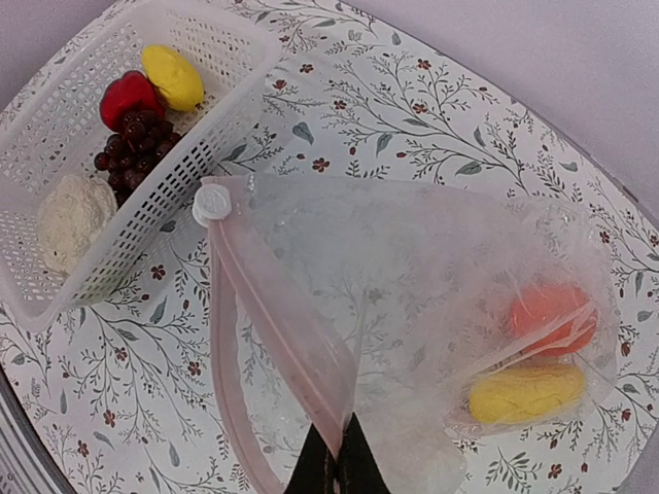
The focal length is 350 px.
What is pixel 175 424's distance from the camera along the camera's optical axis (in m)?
0.284

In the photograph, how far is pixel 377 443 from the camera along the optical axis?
0.266 meters

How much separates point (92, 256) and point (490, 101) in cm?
44.1

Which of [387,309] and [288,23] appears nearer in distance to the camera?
[387,309]

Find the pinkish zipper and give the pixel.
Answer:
(270,309)

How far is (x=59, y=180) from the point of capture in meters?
0.370

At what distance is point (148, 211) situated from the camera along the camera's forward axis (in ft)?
0.936

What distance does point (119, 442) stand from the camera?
0.279m

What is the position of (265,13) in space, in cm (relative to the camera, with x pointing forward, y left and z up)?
(43.5, 9.7, 34.1)

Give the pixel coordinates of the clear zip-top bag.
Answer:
(432,288)

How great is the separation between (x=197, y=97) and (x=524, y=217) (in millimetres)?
378

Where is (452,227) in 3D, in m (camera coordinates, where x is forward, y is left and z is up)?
(0.321, -0.116, 0.016)

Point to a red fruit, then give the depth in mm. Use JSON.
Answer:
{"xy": [127, 95], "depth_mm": 321}

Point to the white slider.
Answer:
[212, 203]

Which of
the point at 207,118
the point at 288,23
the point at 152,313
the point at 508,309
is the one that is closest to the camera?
the point at 207,118

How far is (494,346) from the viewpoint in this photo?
0.286m

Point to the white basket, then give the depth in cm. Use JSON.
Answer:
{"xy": [221, 41], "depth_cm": 31.4}

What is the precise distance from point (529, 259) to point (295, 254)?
0.231 metres

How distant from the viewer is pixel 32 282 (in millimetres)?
255

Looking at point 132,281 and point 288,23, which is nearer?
point 132,281

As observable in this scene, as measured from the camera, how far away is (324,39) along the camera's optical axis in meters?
0.409

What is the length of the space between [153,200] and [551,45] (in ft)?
1.417
